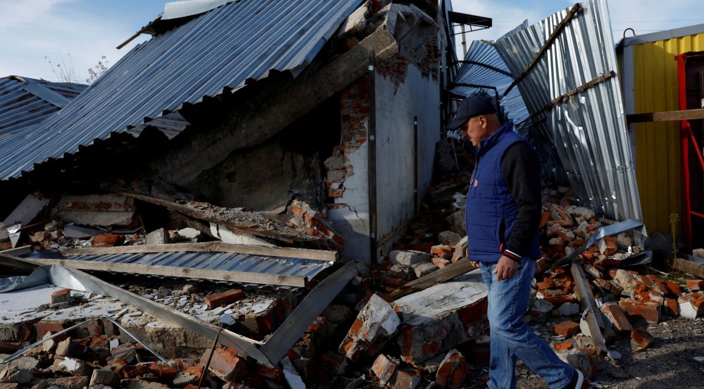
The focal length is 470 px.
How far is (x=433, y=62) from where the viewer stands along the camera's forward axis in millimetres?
9191

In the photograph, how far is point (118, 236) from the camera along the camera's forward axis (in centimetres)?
515

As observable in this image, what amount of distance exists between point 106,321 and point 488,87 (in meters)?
11.7

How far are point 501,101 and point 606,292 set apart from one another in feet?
25.7

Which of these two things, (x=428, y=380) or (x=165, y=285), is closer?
(x=428, y=380)

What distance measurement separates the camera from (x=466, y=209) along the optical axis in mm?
2888

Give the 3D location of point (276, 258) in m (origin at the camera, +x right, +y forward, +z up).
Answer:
(-0.68, 4.23, -0.58)

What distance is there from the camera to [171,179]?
5.43m

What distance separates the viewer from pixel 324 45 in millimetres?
4937

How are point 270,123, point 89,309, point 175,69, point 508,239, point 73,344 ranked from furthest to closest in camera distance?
point 175,69
point 270,123
point 89,309
point 73,344
point 508,239

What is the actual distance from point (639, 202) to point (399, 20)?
141 inches

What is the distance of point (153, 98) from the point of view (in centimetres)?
564

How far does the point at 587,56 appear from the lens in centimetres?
568

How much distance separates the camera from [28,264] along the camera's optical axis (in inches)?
177

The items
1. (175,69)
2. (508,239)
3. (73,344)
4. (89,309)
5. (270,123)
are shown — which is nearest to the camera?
(508,239)

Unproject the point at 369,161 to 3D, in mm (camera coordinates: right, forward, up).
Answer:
(198, 5357, 374)

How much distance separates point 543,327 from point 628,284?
1.24 m

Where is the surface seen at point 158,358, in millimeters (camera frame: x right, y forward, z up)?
(-1390, 3333, -1180)

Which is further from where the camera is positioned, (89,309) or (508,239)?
(89,309)

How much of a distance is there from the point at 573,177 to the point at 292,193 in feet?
13.8

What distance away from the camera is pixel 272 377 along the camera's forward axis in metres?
3.18

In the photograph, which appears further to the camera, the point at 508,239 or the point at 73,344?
the point at 73,344

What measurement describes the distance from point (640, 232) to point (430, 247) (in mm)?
2421
